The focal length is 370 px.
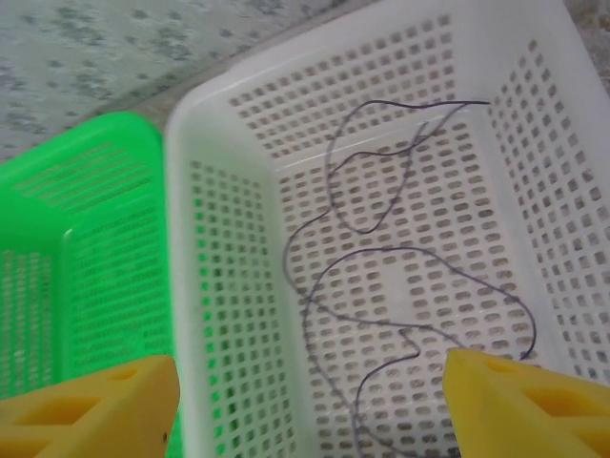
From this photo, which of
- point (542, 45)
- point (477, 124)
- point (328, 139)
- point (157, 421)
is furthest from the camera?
point (328, 139)

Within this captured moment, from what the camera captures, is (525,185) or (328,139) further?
(328,139)

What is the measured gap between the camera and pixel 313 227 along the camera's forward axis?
32.8 cm

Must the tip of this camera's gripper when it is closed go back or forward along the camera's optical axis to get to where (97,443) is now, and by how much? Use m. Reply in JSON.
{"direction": "back", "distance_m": 0.032}

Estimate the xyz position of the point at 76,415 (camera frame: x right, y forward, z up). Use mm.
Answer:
(-45, 72, -37)

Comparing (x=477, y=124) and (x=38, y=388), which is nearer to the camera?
(x=477, y=124)

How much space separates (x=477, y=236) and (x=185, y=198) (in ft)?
0.72

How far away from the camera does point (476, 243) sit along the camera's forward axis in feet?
0.92

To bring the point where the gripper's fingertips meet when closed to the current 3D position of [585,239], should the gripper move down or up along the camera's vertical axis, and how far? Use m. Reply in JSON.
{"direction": "up", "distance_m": 0.029}

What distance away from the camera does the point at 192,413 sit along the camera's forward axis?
228mm

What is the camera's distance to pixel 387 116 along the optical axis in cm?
30.8

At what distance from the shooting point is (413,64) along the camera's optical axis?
27.1 centimetres

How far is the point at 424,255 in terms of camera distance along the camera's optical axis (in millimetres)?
292

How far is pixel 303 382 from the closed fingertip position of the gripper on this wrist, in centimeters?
23.1

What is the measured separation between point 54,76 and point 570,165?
493 mm

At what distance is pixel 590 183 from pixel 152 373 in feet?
0.74

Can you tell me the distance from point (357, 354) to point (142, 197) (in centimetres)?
27.8

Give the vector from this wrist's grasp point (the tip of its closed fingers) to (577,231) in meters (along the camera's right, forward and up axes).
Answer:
(0.157, 0.122, 0.034)

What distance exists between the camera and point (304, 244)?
328 millimetres

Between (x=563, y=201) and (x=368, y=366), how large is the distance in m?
0.18

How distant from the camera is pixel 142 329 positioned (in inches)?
14.78

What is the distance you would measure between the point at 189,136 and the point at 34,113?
309mm

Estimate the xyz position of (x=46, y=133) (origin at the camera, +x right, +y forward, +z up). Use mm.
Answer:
(-346, 490, 128)

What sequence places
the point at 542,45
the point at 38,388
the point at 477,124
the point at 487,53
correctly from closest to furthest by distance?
1. the point at 542,45
2. the point at 487,53
3. the point at 477,124
4. the point at 38,388

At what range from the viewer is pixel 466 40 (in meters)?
0.25

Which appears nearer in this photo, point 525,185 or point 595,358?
point 595,358

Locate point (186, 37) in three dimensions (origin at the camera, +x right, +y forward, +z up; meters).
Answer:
(-0.129, 0.398, 0.207)
